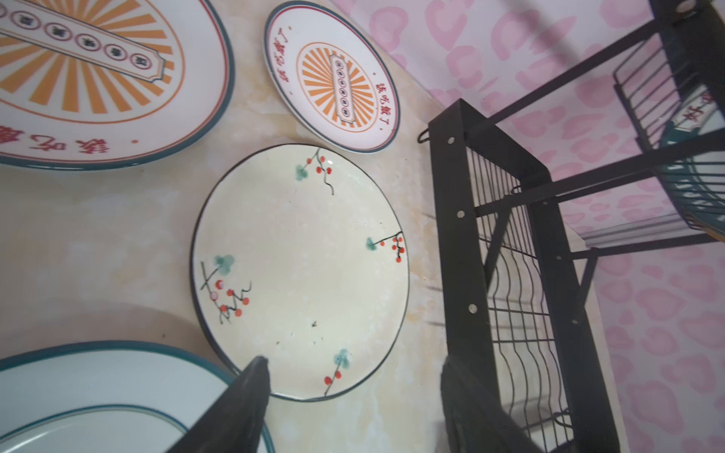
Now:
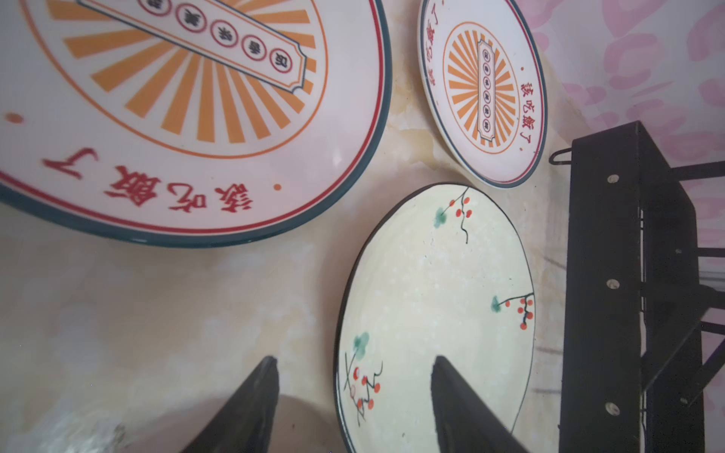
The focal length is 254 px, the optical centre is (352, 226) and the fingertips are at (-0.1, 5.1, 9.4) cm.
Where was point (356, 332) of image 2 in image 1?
[218, 252]
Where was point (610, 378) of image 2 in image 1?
[468, 286]
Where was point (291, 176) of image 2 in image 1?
[148, 135]
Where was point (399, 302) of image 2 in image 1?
[265, 236]
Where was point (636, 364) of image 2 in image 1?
[481, 267]
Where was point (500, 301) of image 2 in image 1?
[374, 242]
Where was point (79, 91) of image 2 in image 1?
out of view
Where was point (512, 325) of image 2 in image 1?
[389, 260]
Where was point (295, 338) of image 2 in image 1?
[163, 263]
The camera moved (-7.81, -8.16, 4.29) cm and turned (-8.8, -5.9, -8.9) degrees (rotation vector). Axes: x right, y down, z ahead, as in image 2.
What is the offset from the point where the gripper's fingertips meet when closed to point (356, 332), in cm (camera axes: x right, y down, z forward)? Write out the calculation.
Match in image 1: (218, 252)
Lens distortion: small
Without the rotation = (218, 252) rotated by (8.8, 5.9, 8.9) degrees = (250, 195)
Disparity in y = 195 - 332 = -137 px
Pixels from centre = 195 - 226 = -31 px
Depth = (focal length × move down - pixels from centre × move ahead) / disparity = (254 × (-8.16) - (-31) × 4.29) / (-137) = (-2072.64 - (-132.99)) / (-137) = -1939.65 / (-137) = 14.2 cm
Right of the camera ≈ 0.2 cm
Down from the camera ≈ 5.5 cm
Offset = (right, down, depth) - fingertips = (0.2, 5.5, 14.2) - (-0.1, 5.1, 9.4) = (0.3, 0.4, 4.8) cm
Between the fingers? no
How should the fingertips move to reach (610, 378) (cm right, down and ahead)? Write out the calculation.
Match in image 1: (468, 286)
Lens distortion: small
Without the rotation = (468, 286) rotated by (8.8, 5.9, 8.9) degrees = (489, 268)
Disparity in x = 489 - 610 = -121 px
Pixels from centre = 489 - 352 = 137 px
Depth = (focal length × move right - pixels from centre × move ahead) / disparity = (254 × (-7.81) - 137 × 4.29) / (-121) = (-1983.74 - 587.73) / (-121) = -2571.47 / (-121) = 21.3 cm
Right of the camera ≈ 21.8 cm
Down from the camera ≈ 12.0 cm
Offset = (right, down, depth) - fingertips = (21.8, 12.0, 21.3) - (-0.1, 5.1, 9.4) = (21.9, 6.9, 11.9) cm
Between the fingers? no
